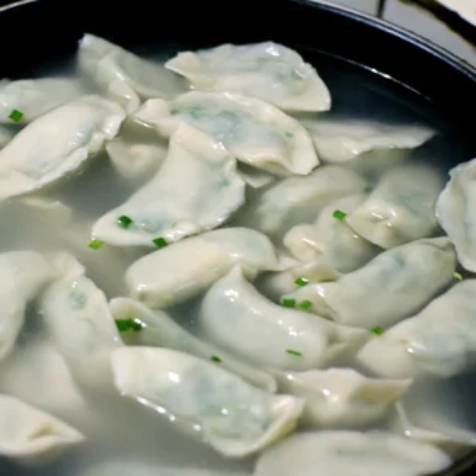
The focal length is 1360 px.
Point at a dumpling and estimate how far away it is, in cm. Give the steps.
Location: (204, 399)
Endpoints: (111, 361), (287, 433)
Size in pixels = √((287 - 111)² + (433 - 361)²) = 190 px
Real size ≈ 7.3 cm
Depth = focal length · real size / size in pixels = 1360 · 7.3 / 190 = 52.3 cm
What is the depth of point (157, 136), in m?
0.642
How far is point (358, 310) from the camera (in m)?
0.554
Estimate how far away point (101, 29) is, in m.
0.683
